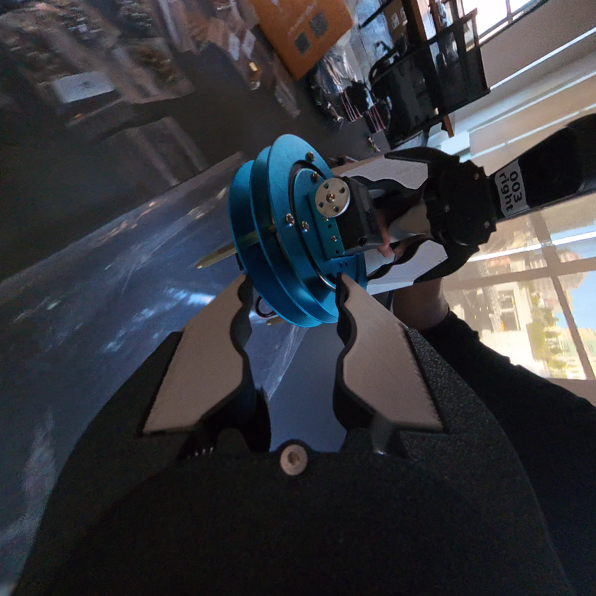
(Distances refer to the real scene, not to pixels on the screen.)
The spot at pixel (590, 260) lies at a distance from the spot at pixel (44, 452) of about 293 centimetres.
The spot at pixel (96, 250) lies at a distance from the spot at pixel (550, 489) of about 51 centimetres.
The spot at pixel (458, 391) lies at a distance from the spot at pixel (59, 595) of about 9 centimetres.
The spot at pixel (590, 260) has a depth from the camera of 188 centimetres.
For the spot at pixel (458, 391) versus the spot at pixel (550, 489), the deeper object is the spot at pixel (550, 489).
Of the two, the spot at pixel (44, 452) and the spot at pixel (508, 376), the farther is the spot at pixel (508, 376).
From the lens, the spot at pixel (96, 250) is about 14 centimetres away.
The camera depth at the spot at pixel (59, 595) is 4 centimetres.
